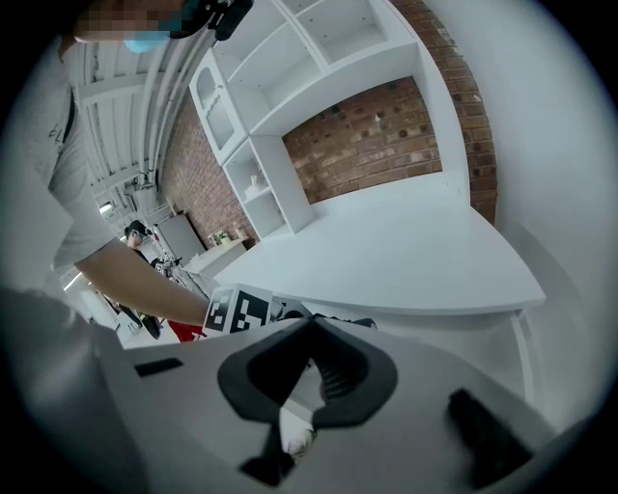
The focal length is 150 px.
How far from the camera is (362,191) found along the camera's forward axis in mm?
680

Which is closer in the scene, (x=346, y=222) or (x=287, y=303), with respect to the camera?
(x=287, y=303)

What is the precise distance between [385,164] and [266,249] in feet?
2.42

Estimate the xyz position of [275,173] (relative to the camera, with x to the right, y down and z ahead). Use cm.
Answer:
(-16.6, -34.3, 65.6)

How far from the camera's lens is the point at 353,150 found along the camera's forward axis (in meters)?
0.66

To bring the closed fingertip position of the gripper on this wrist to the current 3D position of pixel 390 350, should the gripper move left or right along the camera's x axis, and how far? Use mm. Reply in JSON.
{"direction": "right", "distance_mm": 45}

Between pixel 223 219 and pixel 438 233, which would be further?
pixel 223 219

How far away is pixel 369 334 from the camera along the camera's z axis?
0.239 feet

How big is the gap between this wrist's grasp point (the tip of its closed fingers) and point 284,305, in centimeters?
15.1

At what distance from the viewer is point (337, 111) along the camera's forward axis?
581 mm

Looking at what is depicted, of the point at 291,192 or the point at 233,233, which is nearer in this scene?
the point at 291,192

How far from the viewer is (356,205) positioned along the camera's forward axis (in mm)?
728

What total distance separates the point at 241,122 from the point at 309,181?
50.5cm

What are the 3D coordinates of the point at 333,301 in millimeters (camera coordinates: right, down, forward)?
(45, 109, 262)

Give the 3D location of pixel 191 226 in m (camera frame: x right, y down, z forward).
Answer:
(-2.223, -0.329, 2.284)

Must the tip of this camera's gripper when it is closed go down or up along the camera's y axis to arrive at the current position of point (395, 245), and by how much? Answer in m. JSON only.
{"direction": "up", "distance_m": 0.048}

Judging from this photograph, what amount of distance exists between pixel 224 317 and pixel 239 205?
140.8 centimetres

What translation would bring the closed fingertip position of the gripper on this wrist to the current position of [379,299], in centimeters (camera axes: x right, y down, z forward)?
(12.4, 4.2, 11.7)

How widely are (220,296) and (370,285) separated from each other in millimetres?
249

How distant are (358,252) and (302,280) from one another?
163 millimetres

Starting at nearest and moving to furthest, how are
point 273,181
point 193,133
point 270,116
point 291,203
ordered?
point 270,116 → point 273,181 → point 291,203 → point 193,133

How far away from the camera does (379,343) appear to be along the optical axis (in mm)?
61

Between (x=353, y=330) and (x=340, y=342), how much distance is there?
0.01 m

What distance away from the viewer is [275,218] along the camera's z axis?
3.259ft

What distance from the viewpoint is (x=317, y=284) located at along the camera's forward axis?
328 millimetres

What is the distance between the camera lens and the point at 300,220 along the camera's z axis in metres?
0.77

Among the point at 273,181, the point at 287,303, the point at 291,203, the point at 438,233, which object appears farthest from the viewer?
the point at 291,203
